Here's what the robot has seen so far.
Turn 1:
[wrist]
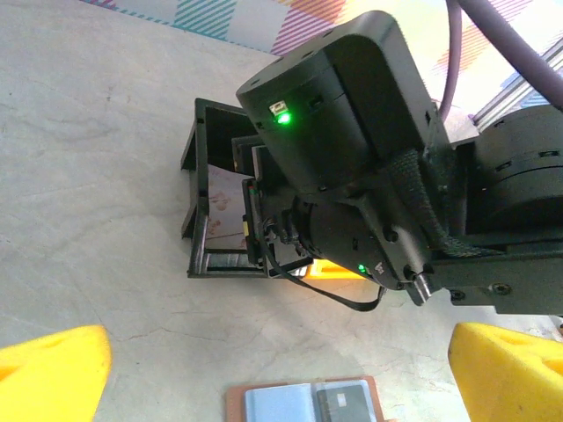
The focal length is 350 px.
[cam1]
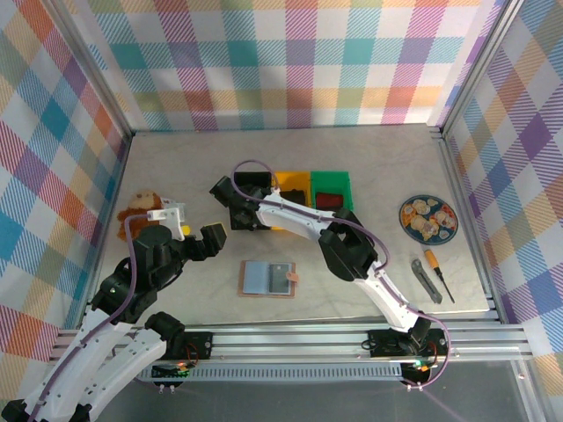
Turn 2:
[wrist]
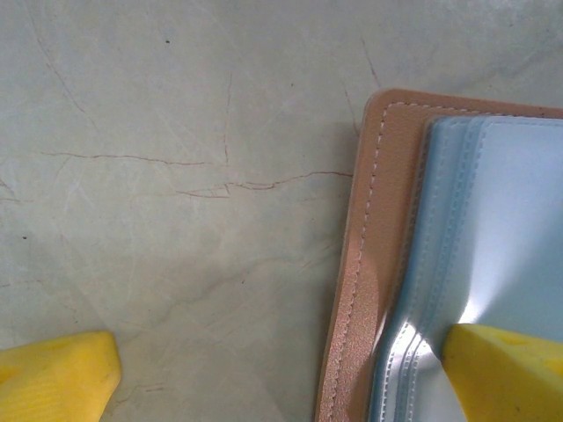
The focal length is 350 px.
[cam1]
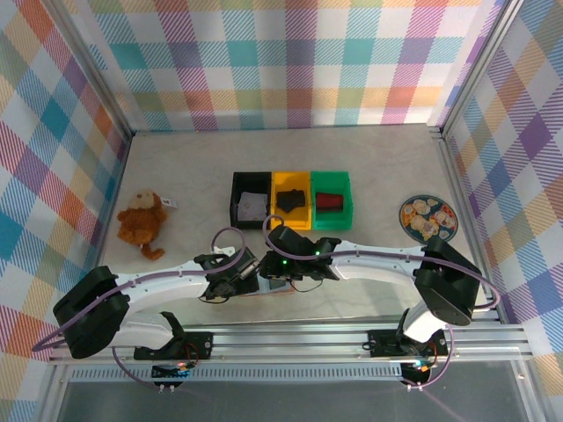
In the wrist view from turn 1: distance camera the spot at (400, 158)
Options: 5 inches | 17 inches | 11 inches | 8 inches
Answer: 5 inches
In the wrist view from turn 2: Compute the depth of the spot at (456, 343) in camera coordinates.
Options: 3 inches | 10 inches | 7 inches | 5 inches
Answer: 3 inches
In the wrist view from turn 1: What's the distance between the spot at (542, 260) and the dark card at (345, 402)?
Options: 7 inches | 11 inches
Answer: 11 inches
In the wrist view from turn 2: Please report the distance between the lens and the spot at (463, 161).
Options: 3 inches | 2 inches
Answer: 3 inches
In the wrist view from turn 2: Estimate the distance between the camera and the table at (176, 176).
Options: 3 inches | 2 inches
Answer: 3 inches
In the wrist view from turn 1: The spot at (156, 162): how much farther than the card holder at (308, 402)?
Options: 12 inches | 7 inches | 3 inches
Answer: 3 inches
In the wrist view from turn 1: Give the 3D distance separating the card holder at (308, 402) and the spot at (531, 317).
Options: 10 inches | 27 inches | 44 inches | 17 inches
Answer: 17 inches
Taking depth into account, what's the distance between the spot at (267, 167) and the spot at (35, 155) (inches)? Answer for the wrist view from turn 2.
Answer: 2 inches
